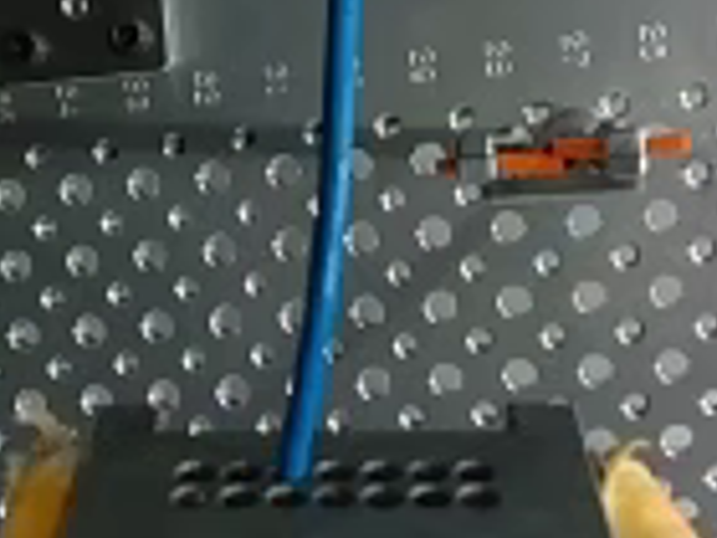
Could you tell me how far apart pixel 135,140 and pixel 253,335 really are? Give it in cm. Reply in plain English.
~6.3 cm
Depth reading at pixel 253,335? Give it in cm. Reply in plain English.
Roughly 42.5 cm from the viewpoint.
How distant is pixel 371,417 from pixel 606,28? Give it in cm. Reply in plain English.
About 12.1 cm apart.
Please report the distance between the lens and pixel 58,130. Give it in cm. Reply in plain English.
42.9 cm from the camera.
For this image, determine the depth of pixel 473,381. Give it in cm. Reply in plain English.
About 41.7 cm.
Checking: how far is pixel 135,140 from my camera right now? Give it in cm. Reply in plain English.
42.6 cm, roughly.
